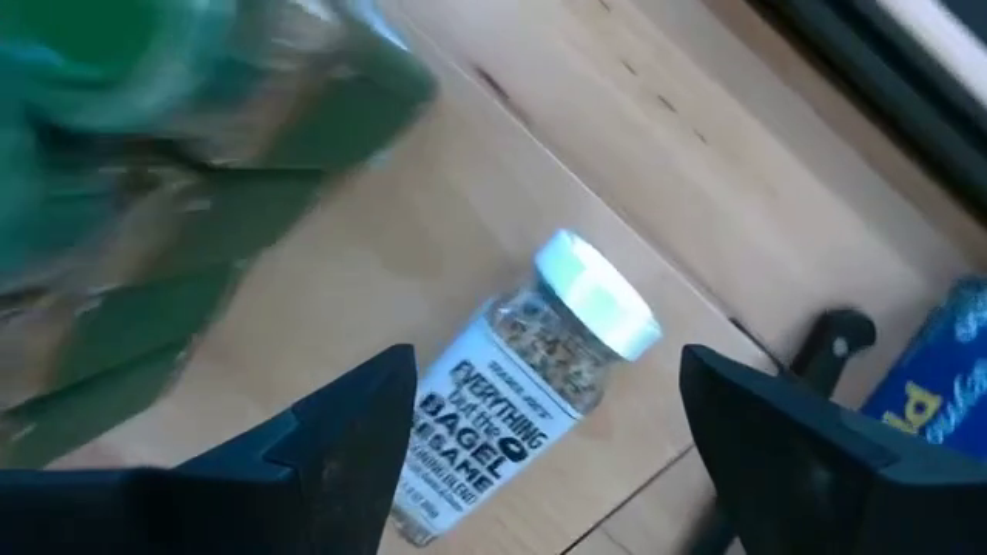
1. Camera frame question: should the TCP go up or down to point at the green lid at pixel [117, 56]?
Up.
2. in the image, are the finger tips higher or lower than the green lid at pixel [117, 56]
Lower.
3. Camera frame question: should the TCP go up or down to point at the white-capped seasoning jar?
Down.
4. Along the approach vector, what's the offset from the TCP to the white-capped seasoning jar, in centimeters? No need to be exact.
3 cm.
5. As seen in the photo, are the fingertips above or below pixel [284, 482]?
Above.
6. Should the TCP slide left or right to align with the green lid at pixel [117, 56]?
Left.
